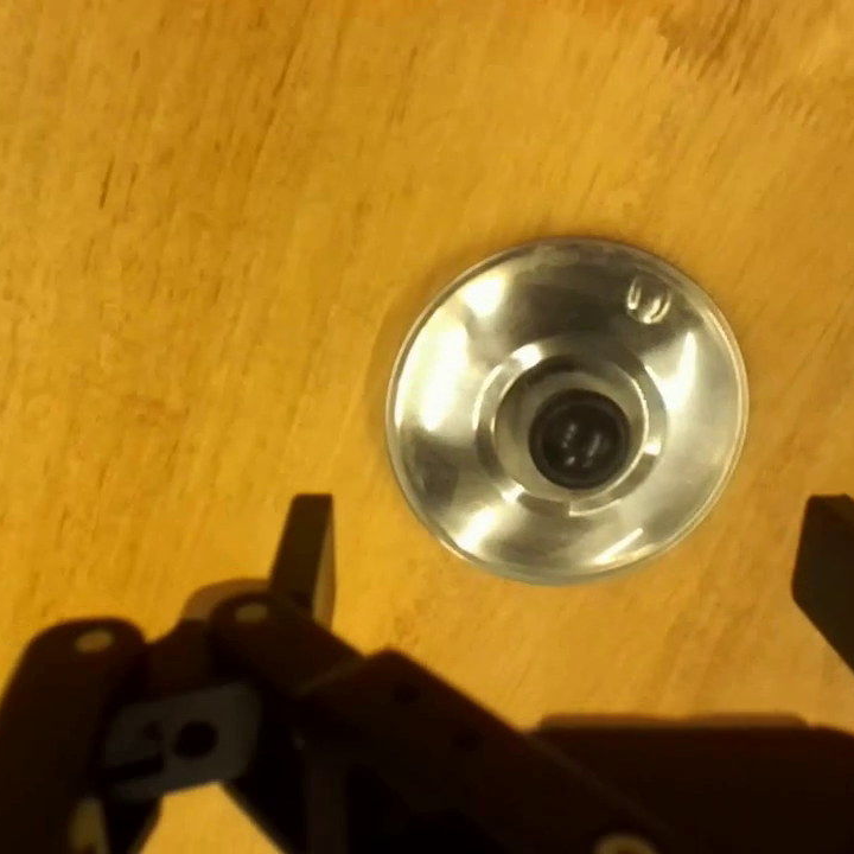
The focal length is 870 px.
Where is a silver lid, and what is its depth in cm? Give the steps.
Position in the image: (565, 409)
Opposite edges: (397, 476), (734, 341)
Apparent span = sqrt((734 - 397)^2 + (476 - 341)^2) = 363 px
Actual span: about 9.4 cm
Distance from the camera = focal length * actual span / apparent span = 870 * 9.4 / 363 = 22.5 cm
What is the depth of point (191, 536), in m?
0.249
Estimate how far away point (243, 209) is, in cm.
22.3
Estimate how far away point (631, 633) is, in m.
0.257
